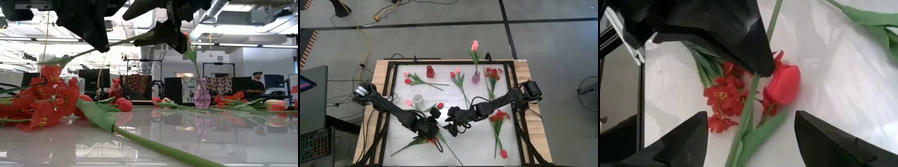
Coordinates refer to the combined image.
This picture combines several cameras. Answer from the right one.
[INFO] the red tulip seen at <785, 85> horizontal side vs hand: Right.
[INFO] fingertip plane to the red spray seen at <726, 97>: 11 cm.
